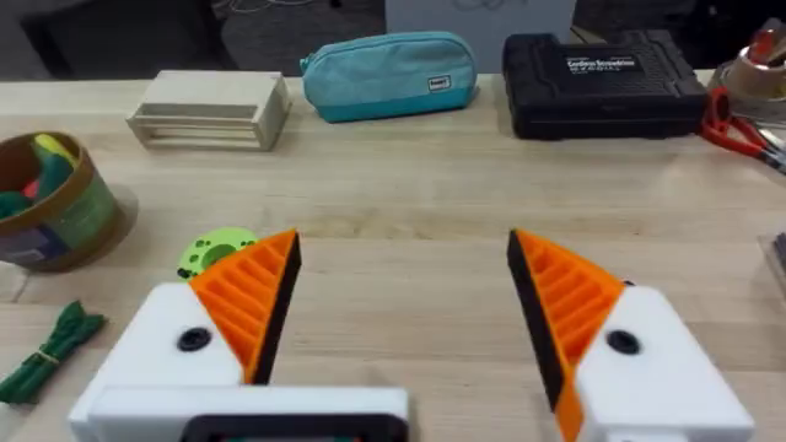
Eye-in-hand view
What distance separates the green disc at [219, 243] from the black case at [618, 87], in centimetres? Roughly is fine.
Straight line: 50 cm.
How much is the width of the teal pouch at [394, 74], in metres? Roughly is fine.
0.11 m wide.
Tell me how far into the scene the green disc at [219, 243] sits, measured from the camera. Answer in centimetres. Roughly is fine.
It's 49 cm away.
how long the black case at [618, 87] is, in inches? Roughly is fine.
Probably 9 in.
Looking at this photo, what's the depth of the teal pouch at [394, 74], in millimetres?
That's 601 mm.
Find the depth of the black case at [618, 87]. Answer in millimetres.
It's about 550 mm away.
